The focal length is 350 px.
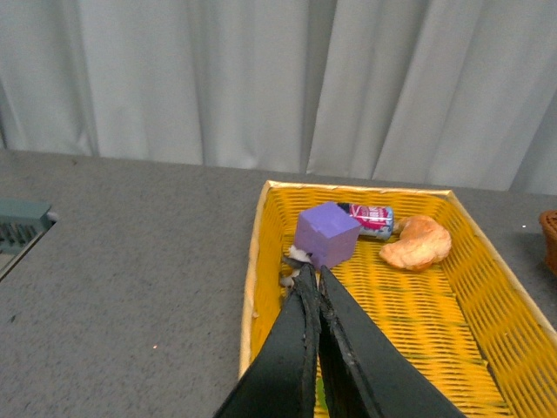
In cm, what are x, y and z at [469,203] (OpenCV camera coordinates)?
(34.5, -2.0, 62.1)

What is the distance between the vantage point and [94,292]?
0.410 meters

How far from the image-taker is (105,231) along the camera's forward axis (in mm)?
501

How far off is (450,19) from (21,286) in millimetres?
665

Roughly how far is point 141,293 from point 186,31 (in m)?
0.395

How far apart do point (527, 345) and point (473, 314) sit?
68mm

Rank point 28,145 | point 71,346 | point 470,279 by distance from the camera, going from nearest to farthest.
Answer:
1. point 71,346
2. point 470,279
3. point 28,145

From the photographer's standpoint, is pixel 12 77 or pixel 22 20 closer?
pixel 22 20

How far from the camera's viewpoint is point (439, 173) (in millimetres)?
660

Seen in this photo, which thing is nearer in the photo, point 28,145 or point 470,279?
point 470,279

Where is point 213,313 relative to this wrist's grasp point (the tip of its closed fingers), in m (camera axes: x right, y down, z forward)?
(-0.084, 0.094, 0.294)

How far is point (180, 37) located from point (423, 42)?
364 millimetres

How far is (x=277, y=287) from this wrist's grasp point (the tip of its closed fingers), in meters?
0.315

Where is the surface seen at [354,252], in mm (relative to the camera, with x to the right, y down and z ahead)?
(106, 52, 479)

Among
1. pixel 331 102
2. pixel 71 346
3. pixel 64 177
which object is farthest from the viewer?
pixel 64 177

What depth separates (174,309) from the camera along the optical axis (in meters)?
0.396

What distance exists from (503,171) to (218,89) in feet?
1.799

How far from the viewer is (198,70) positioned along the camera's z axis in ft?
1.878

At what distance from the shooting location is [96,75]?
581mm

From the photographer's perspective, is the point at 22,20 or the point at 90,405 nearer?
the point at 90,405

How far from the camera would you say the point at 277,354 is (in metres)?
0.066

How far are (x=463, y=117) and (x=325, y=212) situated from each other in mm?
335

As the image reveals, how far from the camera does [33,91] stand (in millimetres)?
589

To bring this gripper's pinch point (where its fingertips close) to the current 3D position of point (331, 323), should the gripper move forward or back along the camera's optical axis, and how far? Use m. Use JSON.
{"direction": "back", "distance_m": 0.025}

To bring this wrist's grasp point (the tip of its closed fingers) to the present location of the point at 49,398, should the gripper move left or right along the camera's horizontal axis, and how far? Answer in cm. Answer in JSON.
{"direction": "left", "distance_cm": 21.8}

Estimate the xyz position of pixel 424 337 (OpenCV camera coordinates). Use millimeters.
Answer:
(160, 135, 378)

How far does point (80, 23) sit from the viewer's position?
0.536 metres
